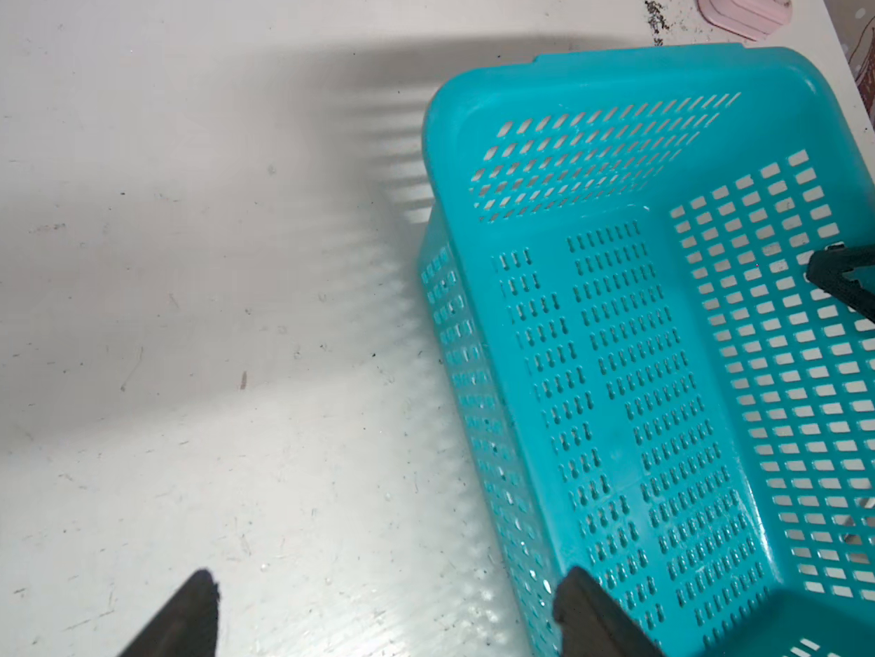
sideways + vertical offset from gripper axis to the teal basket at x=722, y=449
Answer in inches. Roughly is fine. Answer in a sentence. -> The gripper should go 9 inches to the right and 5 inches down.
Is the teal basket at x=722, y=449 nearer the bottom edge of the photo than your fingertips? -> No.
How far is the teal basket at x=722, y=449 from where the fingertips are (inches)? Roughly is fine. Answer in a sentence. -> Distance is 13 inches.
